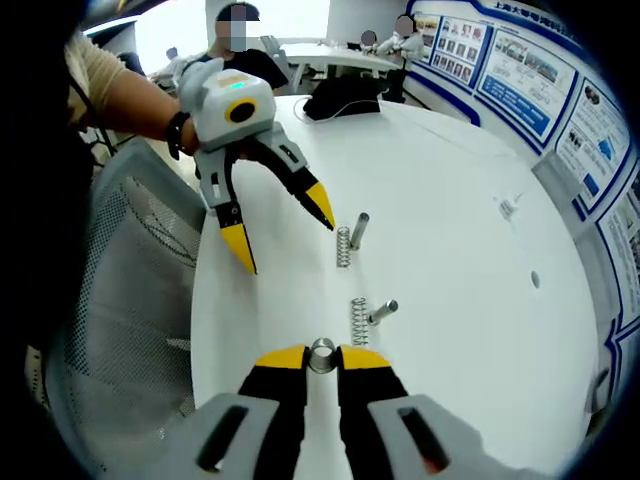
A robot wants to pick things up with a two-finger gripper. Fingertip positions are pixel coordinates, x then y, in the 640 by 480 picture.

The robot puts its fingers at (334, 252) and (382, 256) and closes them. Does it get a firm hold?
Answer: No

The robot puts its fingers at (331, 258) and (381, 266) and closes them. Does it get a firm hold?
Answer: No

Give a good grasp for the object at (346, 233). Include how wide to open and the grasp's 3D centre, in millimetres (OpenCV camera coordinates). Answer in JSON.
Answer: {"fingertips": [[339, 219], [369, 253]], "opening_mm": 57, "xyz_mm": [35, -13, 244]}

